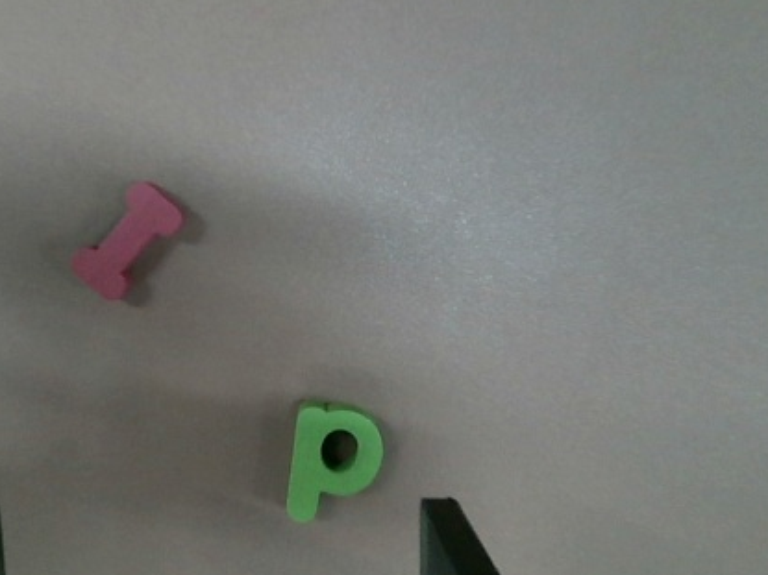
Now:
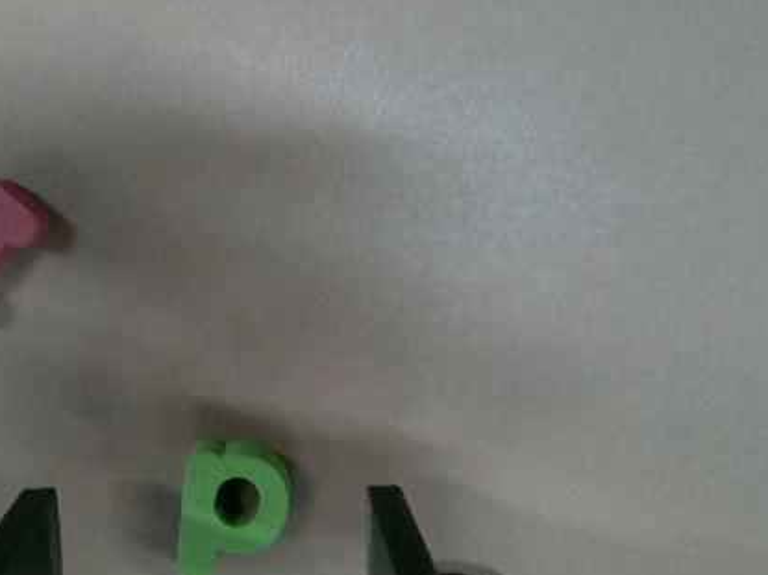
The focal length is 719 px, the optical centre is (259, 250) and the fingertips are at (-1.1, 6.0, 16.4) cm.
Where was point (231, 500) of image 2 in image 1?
[334, 447]
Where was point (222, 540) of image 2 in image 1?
[326, 484]
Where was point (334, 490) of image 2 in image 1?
[418, 446]
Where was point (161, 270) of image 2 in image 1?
[279, 260]
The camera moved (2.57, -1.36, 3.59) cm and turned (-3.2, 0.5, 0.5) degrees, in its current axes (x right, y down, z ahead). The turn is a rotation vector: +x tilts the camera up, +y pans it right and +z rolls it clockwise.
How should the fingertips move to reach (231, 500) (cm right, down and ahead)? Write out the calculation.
Same point in image 1: (334, 447)
Lens distortion: small
Corrected for the turn = (334, 447) rotated by (3.2, -0.5, -0.5) degrees = (328, 404)
Disparity in x = 328 - 231 = 97 px
Pixels from centre = 328 - 259 = 69 px
Depth = (focal length · move right - pixels from centre · move ahead) / disparity = (719 · 2.57 - 69 · 3.59) / 97 = (1847.83 - 247.71) / 97 = 1600.12 / 97 = 16.5 cm
Right of the camera = (x - centre x) · depth / focal length = (231 - 259) · 16.5 / 719 = -0.6 cm
Down from the camera = (y - centre y) · depth / focal length = (500 - 250) · 16.5 / 719 = 5.7 cm
Offset = (right, down, depth) - fingertips = (-0.6, 5.7, 16.5) - (-1.1, 6.0, 16.4) = (0.5, -0.3, 0.1) cm
Between the fingers? yes
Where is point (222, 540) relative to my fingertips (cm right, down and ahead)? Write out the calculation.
Same point in image 1: (326, 484)
Lens distortion: small
Corrected for the turn = (326, 484) rotated by (3.2, -0.5, -0.5) degrees = (320, 440)
Disparity in y = 440 - 540 = -100 px
Pixels from centre = 440 - 250 = 190 px
Depth = (focal length · move down - pixels from centre · move ahead) / disparity = (719 · (-1.36) - 190 · 3.59) / (-100) = (-977.84 - 682.1) / (-100) = -1659.94 / (-100) = 16.6 cm
Right of the camera = (x - centre x) · depth / focal length = (222 - 259) · 16.6 / 719 = -0.9 cm
Down from the camera = (y - centre y) · depth / focal length = (540 - 250) · 16.6 / 719 = 6.7 cm
Offset = (right, down, depth) - fingertips = (-0.9, 6.7, 16.6) - (-1.1, 6.0, 16.4) = (0.2, 0.7, 0.2) cm
Between the fingers? yes
